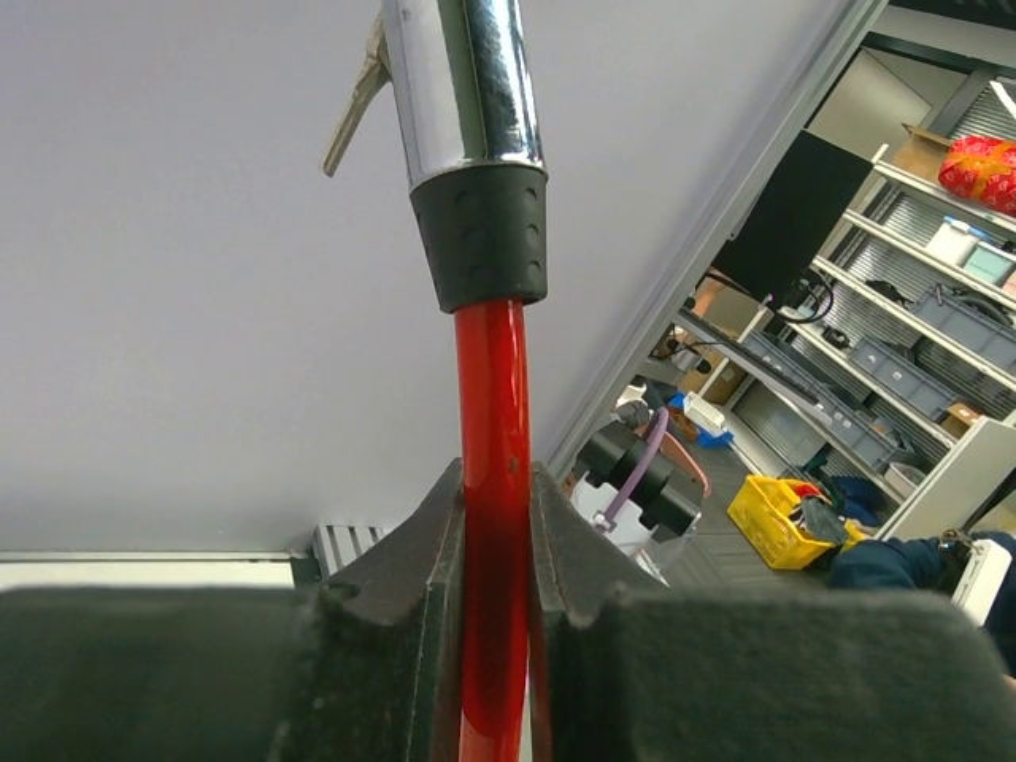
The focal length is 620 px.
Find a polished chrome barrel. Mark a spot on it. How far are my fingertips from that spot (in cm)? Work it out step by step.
Where the fingertips would meet: pixel (496, 466), depth ≈ 14.9 cm
Polished chrome barrel: pixel (456, 51), depth ≈ 9.4 cm
Forward = object depth - fingertip depth = 9.4 - 14.9 = -5.5 cm
Right of the fingertips ≈ -0.5 cm
Down from the fingertips ≈ -7.0 cm
Distance = √(forward² + right² + down²) = √((-5.5)² + (-0.5)² + (-7.0)²) = 8.9 cm
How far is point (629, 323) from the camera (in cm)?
79.4
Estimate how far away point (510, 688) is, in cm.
10.6
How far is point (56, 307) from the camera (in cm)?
51.0
